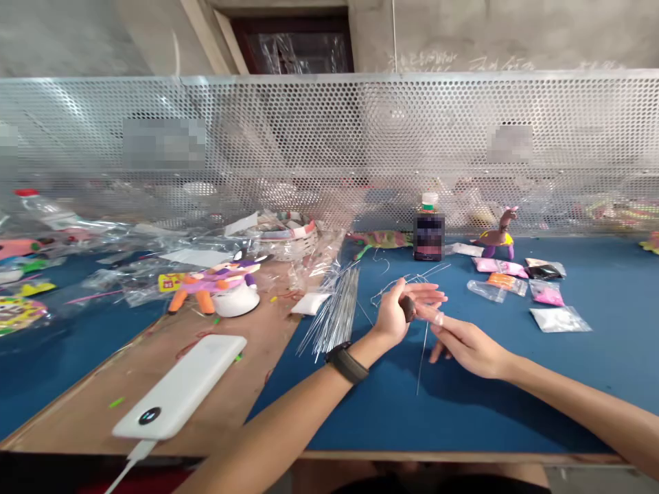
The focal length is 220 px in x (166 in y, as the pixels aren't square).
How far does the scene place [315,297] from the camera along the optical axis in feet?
1.584

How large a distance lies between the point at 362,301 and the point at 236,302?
0.771ft

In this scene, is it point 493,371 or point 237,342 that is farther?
point 237,342

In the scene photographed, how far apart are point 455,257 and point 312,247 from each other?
1.331 feet

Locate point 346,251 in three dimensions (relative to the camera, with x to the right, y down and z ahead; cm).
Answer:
(5.2, 1.8, 66.2)

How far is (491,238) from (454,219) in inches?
8.43

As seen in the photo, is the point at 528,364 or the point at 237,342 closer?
the point at 528,364

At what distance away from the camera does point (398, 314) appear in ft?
1.013

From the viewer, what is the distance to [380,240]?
0.604 metres

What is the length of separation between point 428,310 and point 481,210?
0.594 m

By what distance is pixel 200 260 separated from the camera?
0.619 metres

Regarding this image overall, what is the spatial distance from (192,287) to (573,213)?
109.4cm

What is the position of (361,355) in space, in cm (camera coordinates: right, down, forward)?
(4.5, 19.5, 30.7)

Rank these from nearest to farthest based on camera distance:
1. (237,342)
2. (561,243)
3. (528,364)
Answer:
(528,364)
(237,342)
(561,243)

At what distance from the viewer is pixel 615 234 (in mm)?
471

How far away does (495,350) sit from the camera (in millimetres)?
248

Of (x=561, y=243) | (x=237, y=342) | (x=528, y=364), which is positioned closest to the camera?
(x=528, y=364)

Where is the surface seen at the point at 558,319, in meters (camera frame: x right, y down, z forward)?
(0.408, 0.180, 0.303)

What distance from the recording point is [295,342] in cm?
42.8

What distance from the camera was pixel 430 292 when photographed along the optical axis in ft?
1.120

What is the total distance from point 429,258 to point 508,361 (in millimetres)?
361

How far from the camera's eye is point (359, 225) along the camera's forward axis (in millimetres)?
754
